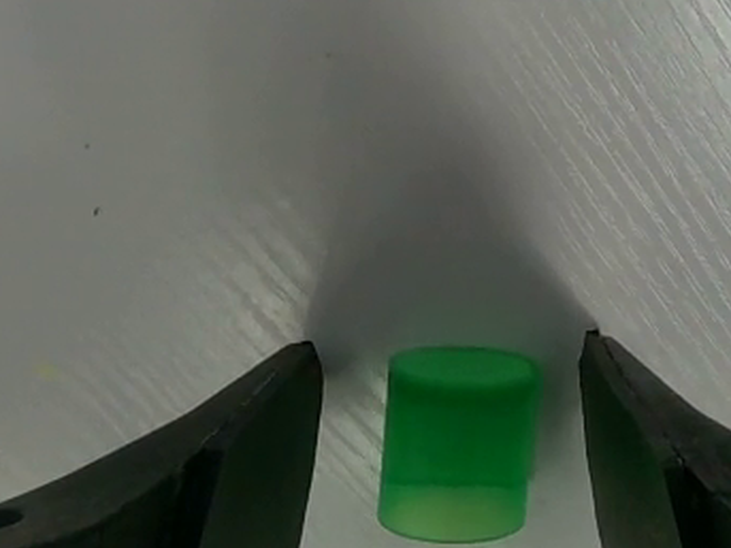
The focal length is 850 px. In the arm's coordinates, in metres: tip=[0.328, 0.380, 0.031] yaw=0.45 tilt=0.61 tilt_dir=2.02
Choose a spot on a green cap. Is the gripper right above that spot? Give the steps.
Green cap: at (459, 401)
Spot straight below the gripper: (449, 356)
Offset right in the picture ≈ 0.001 m
Offset up in the picture ≈ -0.004 m
Picture right, in the arm's axes = (cos(yaw), sin(yaw)) = (cos(0.45), sin(0.45)) = (0.900, 0.435)
Picture up, in the arm's axes = (-sin(yaw), cos(yaw)) = (-0.435, 0.900)
Move = offset right · picture right + offset up · picture up = 0.001 · (0.900, 0.435) + (-0.004) · (-0.435, 0.900) = (0.003, -0.003) m
Goal = tip + move = (0.328, 0.380) + (0.003, -0.003) = (0.331, 0.377) m
Distance to move = √(0.003² + (-0.003)²) = 0.004 m
Lined up (within 0.02 m)? 0.004 < 0.02, so yes
